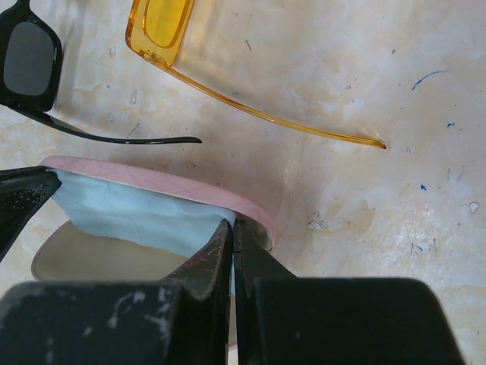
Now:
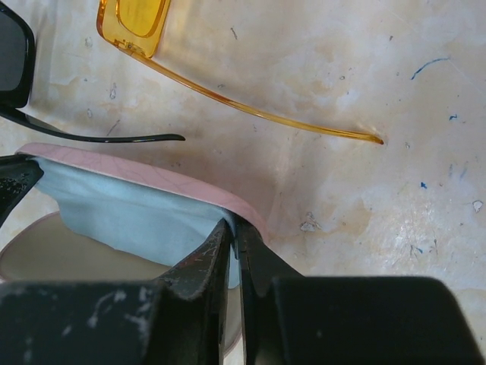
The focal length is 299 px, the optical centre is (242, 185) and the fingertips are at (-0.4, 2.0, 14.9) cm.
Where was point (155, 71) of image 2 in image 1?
[174, 79]
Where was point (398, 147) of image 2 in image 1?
[399, 151]
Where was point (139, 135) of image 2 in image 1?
[157, 137]
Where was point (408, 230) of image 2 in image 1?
[409, 229]
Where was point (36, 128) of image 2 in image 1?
[60, 129]
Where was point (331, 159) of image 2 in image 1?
[337, 162]
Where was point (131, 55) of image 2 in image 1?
[155, 64]
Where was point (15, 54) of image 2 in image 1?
[43, 62]
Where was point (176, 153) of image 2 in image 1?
[192, 156]
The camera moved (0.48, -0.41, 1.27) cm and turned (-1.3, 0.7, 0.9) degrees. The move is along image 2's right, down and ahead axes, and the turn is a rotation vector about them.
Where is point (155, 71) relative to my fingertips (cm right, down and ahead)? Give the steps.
Same point in image 1: (174, 79)
Lens distortion: small
With the camera's turn undone = (174, 79) rotated by (1.3, -0.7, -0.9) degrees = (168, 72)
Disparity in x = 168 − 155 = 13 px
Pixels from centre = 168 − 242 = -74 px
Depth = (focal length × move right − pixels from centre × move ahead) / disparity = (299 × 0.48 − (-74) × 1.27) / 13 = (143.52 − (-93.98)) / 13 = 237.5 / 13 = 18.3 cm
Right of the camera = (x − centre x) × depth / focal length = (155 − 242) × 18.3 / 299 = -5.3 cm
Down from the camera = (y − centre y) × depth / focal length = (71 − 185) × 18.3 / 299 = -7.0 cm
Offset = (right, down, depth) − fingertips = (-5.3, -7.0, 18.3) − (-0.4, 2.0, 14.9) = (-4.9, -9.0, 3.4) cm
If I closed now, would that point be between the fingertips? no
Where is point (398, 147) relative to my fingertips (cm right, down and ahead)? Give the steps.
Same point in image 1: (399, 151)
Lens distortion: small
With the camera's turn undone = (399, 151) rotated by (1.3, -0.7, -0.9) degrees = (394, 142)
Disparity in y = 142 − 147 = -5 px, too small to triangulate
Depth ≈ 15.3 cm
Right of the camera = (x − centre x) × depth / focal length = (398 − 242) × 15.3 / 299 = 8.0 cm
Down from the camera = (y − centre y) × depth / focal length = (147 − 185) × 15.3 / 299 = -1.9 cm
Offset = (right, down, depth) − fingertips = (8.0, -1.9, 15.3) − (-0.4, 2.0, 14.9) = (8.4, -3.9, 0.4) cm
If I closed now, would that point be between the fingertips? no
